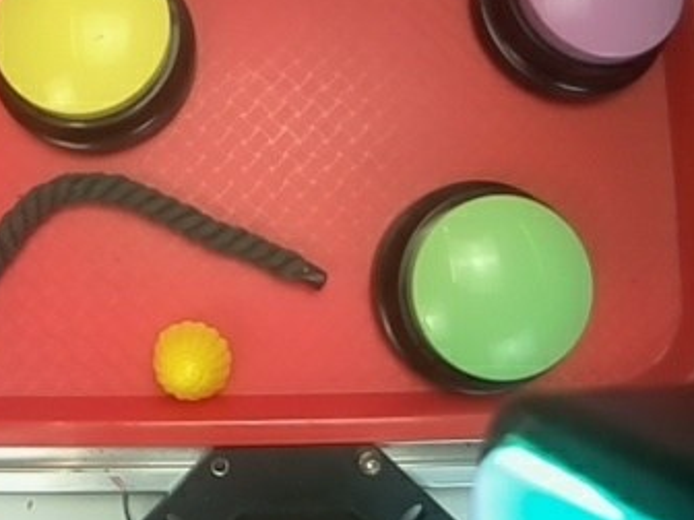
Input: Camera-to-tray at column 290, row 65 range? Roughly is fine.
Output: 29 cm
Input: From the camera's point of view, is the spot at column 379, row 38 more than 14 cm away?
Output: yes
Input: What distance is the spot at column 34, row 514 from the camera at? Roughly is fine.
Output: 27 cm
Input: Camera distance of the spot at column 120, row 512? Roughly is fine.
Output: 27 cm
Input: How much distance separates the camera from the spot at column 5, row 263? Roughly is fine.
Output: 26 cm
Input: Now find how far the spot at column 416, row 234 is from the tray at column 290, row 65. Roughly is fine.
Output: 9 cm
